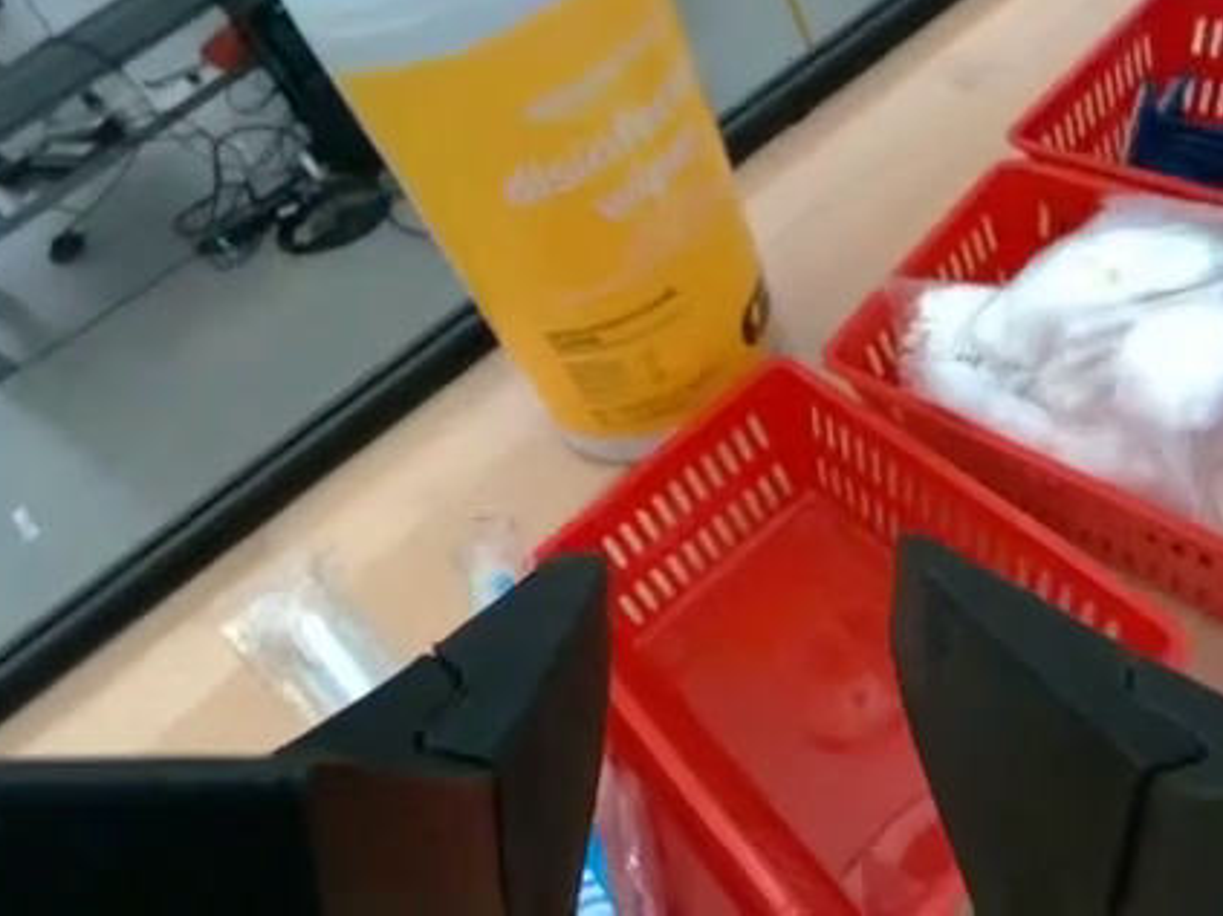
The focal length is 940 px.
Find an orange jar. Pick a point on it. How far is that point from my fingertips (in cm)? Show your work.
Where the fingertips would meet: pixel (748, 569), depth ≈ 11.0 cm
Orange jar: pixel (547, 160), depth ≈ 26.7 cm
Ahead = object depth − fingertip depth = 26.7 − 11.0 = 15.7 cm
Right of the fingertips ≈ -4.3 cm
Down from the fingertips ≈ -8.9 cm
Straight-line distance = √(ahead² + right² + down²) = √(15.7² + (-4.3)² + (-8.9)²) = 18.6 cm
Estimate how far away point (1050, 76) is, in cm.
45.3
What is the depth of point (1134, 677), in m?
0.071
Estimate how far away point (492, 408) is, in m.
0.436
